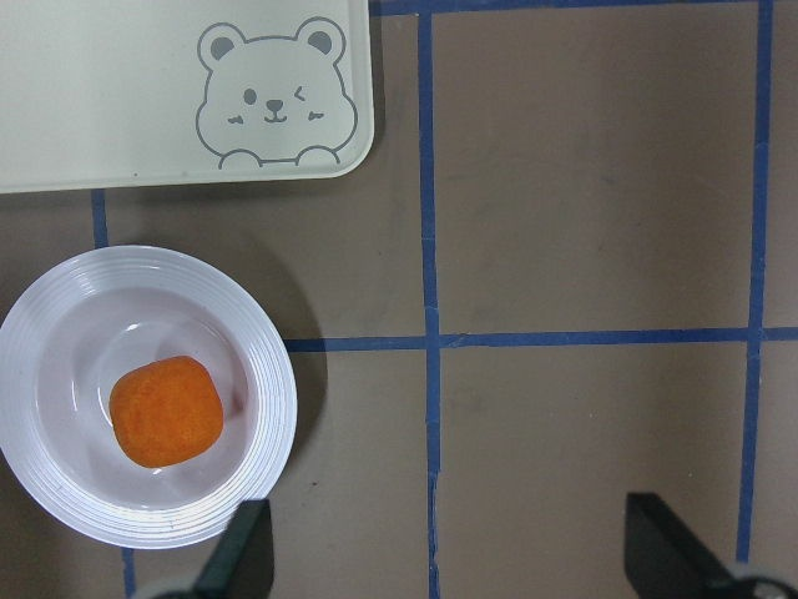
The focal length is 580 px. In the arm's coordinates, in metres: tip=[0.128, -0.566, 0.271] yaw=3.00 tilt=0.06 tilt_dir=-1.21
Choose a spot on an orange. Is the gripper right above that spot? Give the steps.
Orange: pixel (167, 417)
Where the gripper would land: (430, 355)
Offset right in the picture ≈ -0.171 m
Offset up in the picture ≈ -0.025 m
Picture right, in the arm's axes = (cos(yaw), sin(yaw)) = (cos(3.00), sin(3.00)) = (-0.990, 0.141)
Picture up, in the arm's axes = (-sin(yaw), cos(yaw)) = (-0.141, -0.990)
Move = offset right · picture right + offset up · picture up = -0.171 · (-0.990, 0.141) + (-0.025) · (-0.141, -0.990) = (0.173, 0.001) m
New position = tip + move = (0.128, -0.566) + (0.173, 0.001) = (0.301, -0.565) m
Distance to move = √(0.173² + 0.001²) = 0.173 m
Lined up (within 0.02 m)? 0.173 ≥ 0.02, so no
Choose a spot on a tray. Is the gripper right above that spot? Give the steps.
Tray: pixel (134, 92)
Where the gripper would land: (430, 355)
Offset right in the picture ≈ -0.207 m
Offset up in the picture ≈ 0.197 m
Picture right, in the arm's axes = (cos(yaw), sin(yaw)) = (cos(3.00), sin(3.00)) = (-0.990, 0.141)
Picture up, in the arm's axes = (-sin(yaw), cos(yaw)) = (-0.141, -0.990)
Move = offset right · picture right + offset up · picture up = -0.207 · (-0.990, 0.141) + 0.197 · (-0.141, -0.990) = (0.177, -0.224) m
New position = tip + move = (0.128, -0.566) + (0.177, -0.224) = (0.305, -0.790) m
Distance to move = √(0.177² + (-0.224)²) = 0.285 m
Lined up (within 0.02 m)? 0.285 ≥ 0.02, so no
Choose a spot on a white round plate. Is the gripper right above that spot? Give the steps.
White round plate: pixel (120, 308)
Where the gripper would land: (430, 355)
Offset right in the picture ≈ -0.222 m
Offset up in the picture ≈ 0.042 m
Picture right, in the arm's axes = (cos(yaw), sin(yaw)) = (cos(3.00), sin(3.00)) = (-0.990, 0.141)
Picture up, in the arm's axes = (-sin(yaw), cos(yaw)) = (-0.141, -0.990)
Move = offset right · picture right + offset up · picture up = -0.222 · (-0.990, 0.141) + 0.042 · (-0.141, -0.990) = (0.214, -0.073) m
New position = tip + move = (0.128, -0.566) + (0.214, -0.073) = (0.342, -0.639) m
Distance to move = √(0.214² + (-0.073)²) = 0.226 m
Lined up (within 0.02 m)? 0.226 ≥ 0.02, so no
